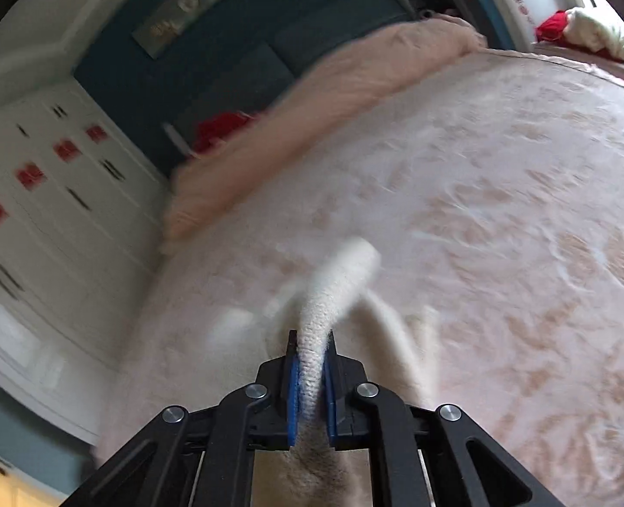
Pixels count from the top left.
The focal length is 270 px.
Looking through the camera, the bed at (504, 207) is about 25.7 cm away.
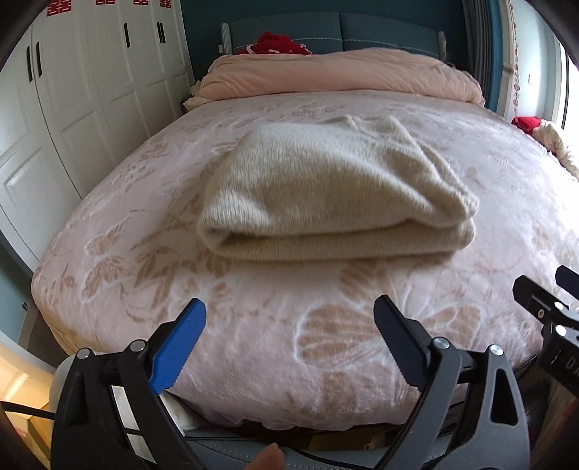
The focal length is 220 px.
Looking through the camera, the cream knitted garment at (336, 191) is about 16.0 cm away.
